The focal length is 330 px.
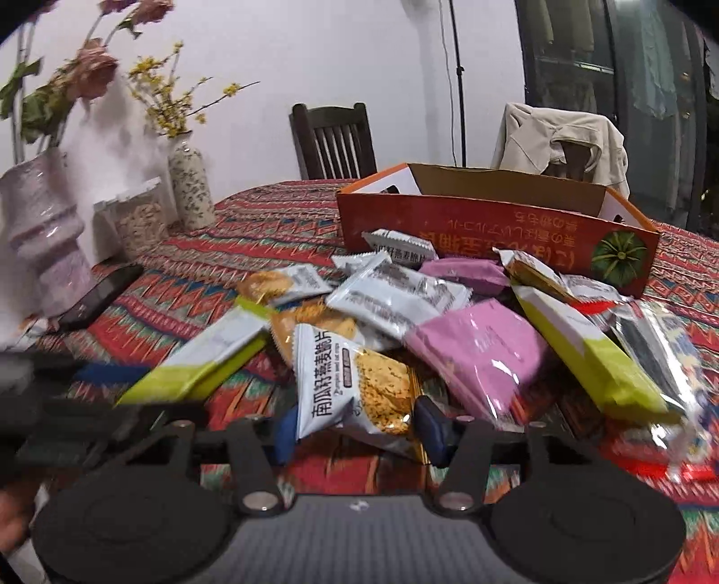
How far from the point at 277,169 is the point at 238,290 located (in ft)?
2.31

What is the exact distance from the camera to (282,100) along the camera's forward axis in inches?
31.26

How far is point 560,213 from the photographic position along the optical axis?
236mm

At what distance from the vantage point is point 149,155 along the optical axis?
0.52 metres

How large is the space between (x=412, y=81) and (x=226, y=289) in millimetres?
1762

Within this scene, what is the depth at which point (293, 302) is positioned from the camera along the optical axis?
0.28 metres

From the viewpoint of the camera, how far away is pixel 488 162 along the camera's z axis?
1586mm

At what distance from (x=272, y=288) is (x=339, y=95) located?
107.3 centimetres

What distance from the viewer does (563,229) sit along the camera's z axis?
24.4cm

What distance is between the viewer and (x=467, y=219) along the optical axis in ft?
0.92

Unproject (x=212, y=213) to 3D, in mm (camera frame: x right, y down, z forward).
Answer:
(-285, -213, 569)

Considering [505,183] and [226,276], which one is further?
[505,183]

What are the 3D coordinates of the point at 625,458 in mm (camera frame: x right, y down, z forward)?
(133, 68, 118)

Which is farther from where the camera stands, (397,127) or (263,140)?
(397,127)

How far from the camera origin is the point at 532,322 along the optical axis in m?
0.19

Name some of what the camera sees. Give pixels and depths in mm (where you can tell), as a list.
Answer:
- vases (40, 242)
- clear wrapper (665, 359)
- dark phone (100, 291): 357 mm
- open orange cardboard box (494, 229): 276 mm

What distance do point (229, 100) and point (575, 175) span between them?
1182mm

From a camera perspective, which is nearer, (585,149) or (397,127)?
(585,149)
